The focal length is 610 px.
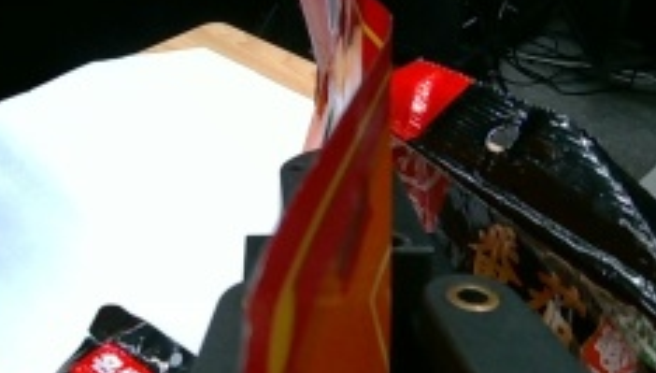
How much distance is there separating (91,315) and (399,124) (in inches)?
10.73

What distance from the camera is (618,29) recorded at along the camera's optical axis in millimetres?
1619

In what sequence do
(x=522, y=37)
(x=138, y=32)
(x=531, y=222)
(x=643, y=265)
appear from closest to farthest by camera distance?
(x=643, y=265), (x=531, y=222), (x=138, y=32), (x=522, y=37)

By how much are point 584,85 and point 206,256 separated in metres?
1.69

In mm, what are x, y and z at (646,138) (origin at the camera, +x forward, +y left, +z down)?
(1645, -826, -127)

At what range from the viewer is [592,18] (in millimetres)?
1776

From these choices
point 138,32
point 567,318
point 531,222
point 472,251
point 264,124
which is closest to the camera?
point 531,222

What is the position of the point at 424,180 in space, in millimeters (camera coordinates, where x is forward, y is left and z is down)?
(237, -36, -2)

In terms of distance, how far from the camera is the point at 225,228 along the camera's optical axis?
451mm

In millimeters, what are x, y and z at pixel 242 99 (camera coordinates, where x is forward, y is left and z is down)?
(588, 84, -85)

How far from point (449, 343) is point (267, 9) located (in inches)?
67.68

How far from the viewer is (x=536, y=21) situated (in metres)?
2.07

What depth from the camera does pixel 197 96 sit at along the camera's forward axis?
596 millimetres

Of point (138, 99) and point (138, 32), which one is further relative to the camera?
point (138, 32)

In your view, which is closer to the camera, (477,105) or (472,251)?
(477,105)

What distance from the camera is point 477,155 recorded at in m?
0.19

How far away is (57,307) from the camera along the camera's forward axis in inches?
15.53

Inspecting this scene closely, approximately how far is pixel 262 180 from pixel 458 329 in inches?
16.92

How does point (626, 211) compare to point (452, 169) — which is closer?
point (626, 211)

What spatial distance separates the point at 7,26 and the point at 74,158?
912 millimetres

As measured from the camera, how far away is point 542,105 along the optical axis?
177.7 cm

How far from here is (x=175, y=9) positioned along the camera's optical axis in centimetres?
152.0

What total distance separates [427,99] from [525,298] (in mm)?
73
